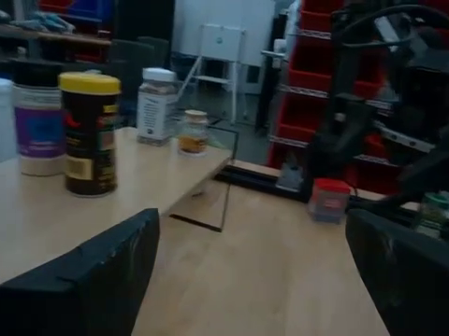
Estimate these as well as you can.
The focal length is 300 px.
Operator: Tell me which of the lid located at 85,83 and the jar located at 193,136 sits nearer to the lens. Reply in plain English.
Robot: It's the lid.
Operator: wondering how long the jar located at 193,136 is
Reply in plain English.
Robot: It's about 6.2 centimetres long.
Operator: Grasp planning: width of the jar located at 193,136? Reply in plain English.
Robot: That'd be about 3.9 centimetres.
